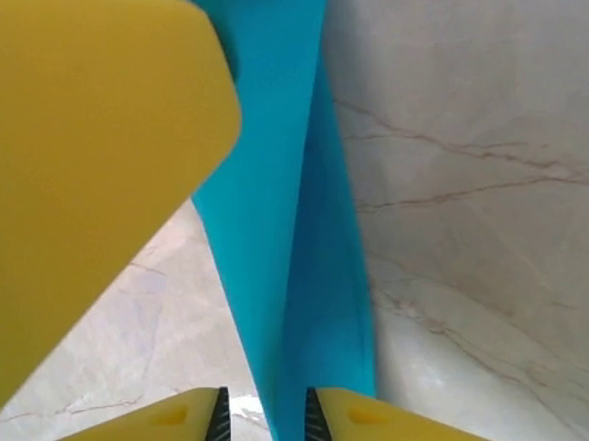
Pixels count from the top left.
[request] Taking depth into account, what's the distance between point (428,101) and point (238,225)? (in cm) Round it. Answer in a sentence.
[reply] In the real scene, point (428,101) and point (238,225) are separated by 5 cm, point to point.
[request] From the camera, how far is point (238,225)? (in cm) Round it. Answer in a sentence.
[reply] Point (238,225) sits 12 cm from the camera.
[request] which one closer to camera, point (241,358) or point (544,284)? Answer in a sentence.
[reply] Looking at point (241,358) and point (544,284), what sits nearer the lens is point (544,284).
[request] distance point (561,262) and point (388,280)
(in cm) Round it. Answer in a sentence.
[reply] A string stretched from point (561,262) to point (388,280) would measure 3 cm.
